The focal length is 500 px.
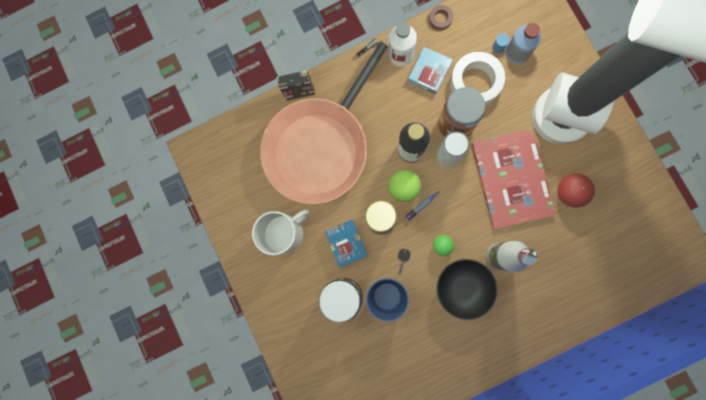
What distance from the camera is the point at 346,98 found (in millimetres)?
1121

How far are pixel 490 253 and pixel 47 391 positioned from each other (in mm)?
1808

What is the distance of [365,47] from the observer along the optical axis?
116.6 centimetres

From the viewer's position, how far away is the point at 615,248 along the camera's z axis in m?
1.094

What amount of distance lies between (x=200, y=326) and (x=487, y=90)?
1.381m

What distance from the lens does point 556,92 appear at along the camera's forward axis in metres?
1.008

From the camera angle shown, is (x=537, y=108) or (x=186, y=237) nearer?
(x=537, y=108)

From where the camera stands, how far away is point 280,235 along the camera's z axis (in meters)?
1.142

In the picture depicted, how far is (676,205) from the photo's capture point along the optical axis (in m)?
1.095

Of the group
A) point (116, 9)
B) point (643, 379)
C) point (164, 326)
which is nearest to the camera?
point (643, 379)

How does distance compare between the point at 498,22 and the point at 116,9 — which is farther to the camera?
the point at 116,9

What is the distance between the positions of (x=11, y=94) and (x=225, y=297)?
1237mm

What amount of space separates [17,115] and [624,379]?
7.514 ft

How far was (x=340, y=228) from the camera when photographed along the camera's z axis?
1.109 metres

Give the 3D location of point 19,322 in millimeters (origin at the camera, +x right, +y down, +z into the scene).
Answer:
(-1306, 481, 1952)

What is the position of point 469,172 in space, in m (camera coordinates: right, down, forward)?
(0.266, -0.063, 1.133)

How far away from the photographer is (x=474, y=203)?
3.689ft
